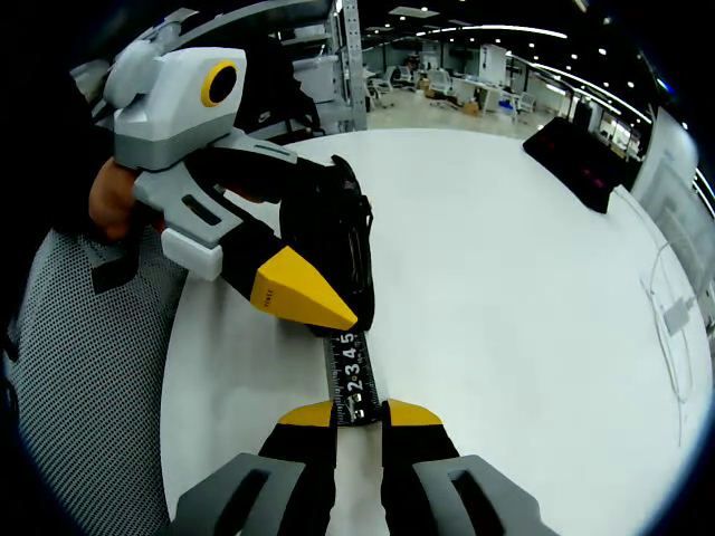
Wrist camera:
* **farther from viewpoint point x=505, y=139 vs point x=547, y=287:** Point x=505, y=139
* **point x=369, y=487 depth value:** 9.5 cm
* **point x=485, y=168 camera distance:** 28.8 cm
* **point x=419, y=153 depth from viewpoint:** 31.3 cm
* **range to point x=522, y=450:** 9.4 cm
